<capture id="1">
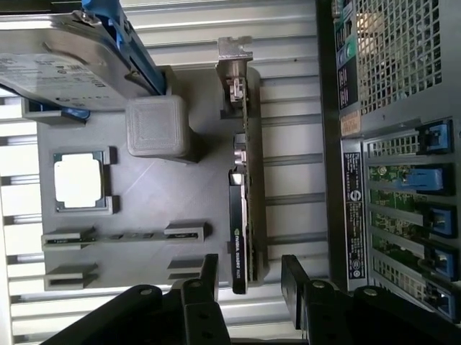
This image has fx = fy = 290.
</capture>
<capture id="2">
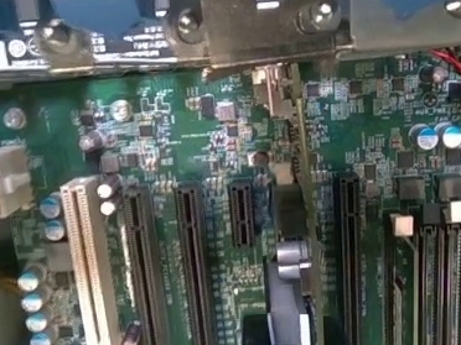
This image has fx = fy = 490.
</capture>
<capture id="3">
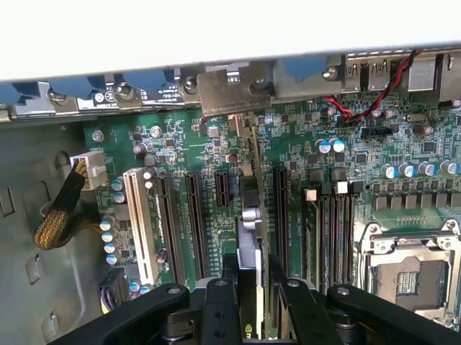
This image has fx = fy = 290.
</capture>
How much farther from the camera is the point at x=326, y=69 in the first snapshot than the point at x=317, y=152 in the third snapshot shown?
6.3 cm
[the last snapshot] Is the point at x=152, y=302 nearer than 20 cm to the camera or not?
yes
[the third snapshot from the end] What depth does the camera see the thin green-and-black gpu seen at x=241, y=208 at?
20.2 cm
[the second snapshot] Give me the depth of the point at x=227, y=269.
19.9 cm
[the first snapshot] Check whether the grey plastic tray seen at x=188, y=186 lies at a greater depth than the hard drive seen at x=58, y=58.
yes
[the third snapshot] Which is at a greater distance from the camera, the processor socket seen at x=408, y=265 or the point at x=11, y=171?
the processor socket seen at x=408, y=265
